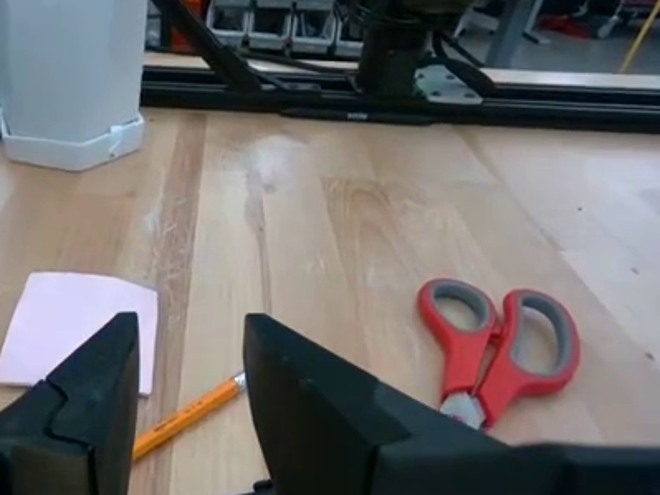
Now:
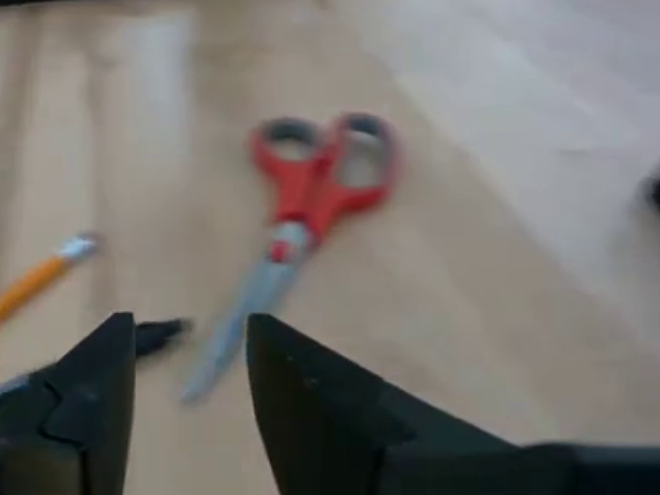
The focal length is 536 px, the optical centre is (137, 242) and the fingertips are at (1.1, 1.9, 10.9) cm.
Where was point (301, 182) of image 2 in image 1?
[473, 355]
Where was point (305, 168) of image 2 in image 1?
[477, 340]
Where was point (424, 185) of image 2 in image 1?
[603, 382]
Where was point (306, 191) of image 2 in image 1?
[478, 364]
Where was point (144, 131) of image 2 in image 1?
[307, 264]
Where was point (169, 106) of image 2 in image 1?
[330, 242]
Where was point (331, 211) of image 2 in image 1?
[507, 394]
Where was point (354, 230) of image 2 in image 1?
[529, 418]
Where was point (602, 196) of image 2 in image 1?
out of view
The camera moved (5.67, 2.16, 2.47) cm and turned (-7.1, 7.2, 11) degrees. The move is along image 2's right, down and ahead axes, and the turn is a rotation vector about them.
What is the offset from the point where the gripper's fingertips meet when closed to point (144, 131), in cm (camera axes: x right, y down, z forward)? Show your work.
Same point in image 1: (307, 264)
Lens distortion: small
With the camera's turn undone = (307, 264) rotated by (7.1, -7.2, -11) degrees = (231, 172)
Shift in x = 231 - 144 = 87 px
Pixels from centre = 231 - 137 = 94 px
Depth = (focal length × move right - pixels from centre × move ahead) / shift = (536 × 5.67 - 94 × 2.47) / 87 = (3039.12 - 232.18) / 87 = 2806.94 / 87 = 32.3 cm
Right of the camera = (x - centre x) × depth / focal length = (144 - 137) × 32.3 / 536 = 0.4 cm
Down from the camera = (y - centre y) × depth / focal length = (131 - 242) × 32.3 / 536 = -6.7 cm
From the fingertips = (right, down, depth) - fingertips = (0.4, -6.7, 32.3) - (1.1, 1.9, 10.9) = (-0.7, -8.6, 21.4) cm
If I closed now, would that point be between the fingertips? no
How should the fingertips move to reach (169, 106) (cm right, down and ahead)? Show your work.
Same point in image 1: (330, 242)
Lens distortion: small
With the camera's turn undone = (330, 242) rotated by (7.1, -7.2, -11) degrees = (249, 147)
Shift in x = 249 - 169 = 80 px
Pixels from centre = 249 - 137 = 112 px
Depth = (focal length × move right - pixels from centre × move ahead) / shift = (536 × 5.67 - 112 × 2.47) / 80 = (3039.12 - 276.64) / 80 = 2762.48 / 80 = 34.5 cm
Right of the camera = (x - centre x) × depth / focal length = (169 - 137) × 34.5 / 536 = 2.1 cm
Down from the camera = (y - centre y) × depth / focal length = (106 - 242) × 34.5 / 536 = -8.8 cm
From the fingertips = (right, down, depth) - fingertips = (2.1, -8.8, 34.5) - (1.1, 1.9, 10.9) = (1.0, -10.7, 23.6) cm
If I closed now, would that point be between the fingertips? no
